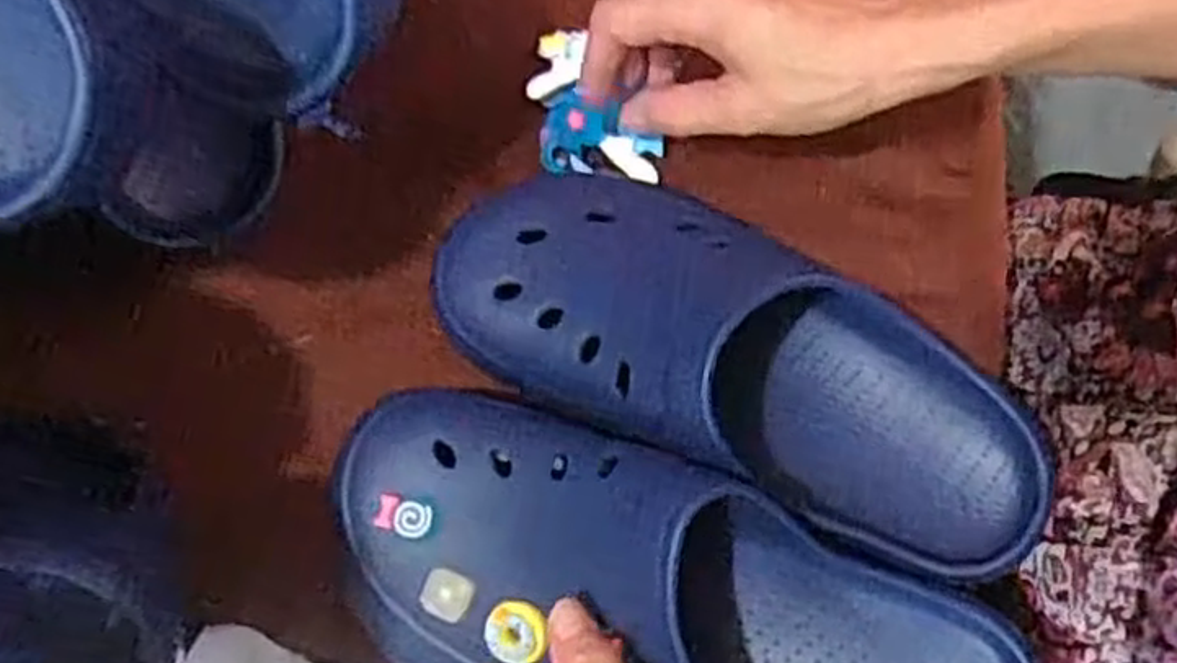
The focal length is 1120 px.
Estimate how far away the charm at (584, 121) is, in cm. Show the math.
Edge pixels: (581, 30), (581, 174)
Real span ≈ 6.5 cm
Span in pixels = 174 - 30 = 144 px
Distance from the camera = focal length * real span / span in pixels = 1120 * 6.5 / 144 = 50.6 cm
